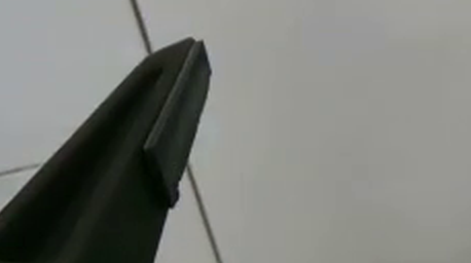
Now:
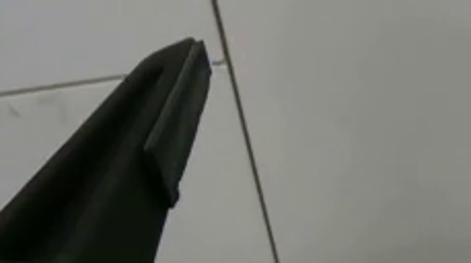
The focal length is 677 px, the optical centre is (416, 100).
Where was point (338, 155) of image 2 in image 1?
[288, 207]
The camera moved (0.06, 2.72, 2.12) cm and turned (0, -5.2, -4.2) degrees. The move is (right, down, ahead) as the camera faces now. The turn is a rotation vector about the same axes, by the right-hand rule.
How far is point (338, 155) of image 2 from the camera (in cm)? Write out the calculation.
Same point in image 1: (288, 207)
Lens distortion: small
Corrected for the turn = (288, 207) rotated by (0, 5.2, 4.2) degrees = (343, 198)
Disparity in y = 198 - 155 = 43 px
Pixels from centre = 198 - 100 = 98 px
Depth = (focal length × move down - pixels from centre × move ahead) / disparity = (677 × 2.72 - 98 × 2.12) / 43 = (1841.44 - 207.76) / 43 = 1633.68 / 43 = 38.0 cm
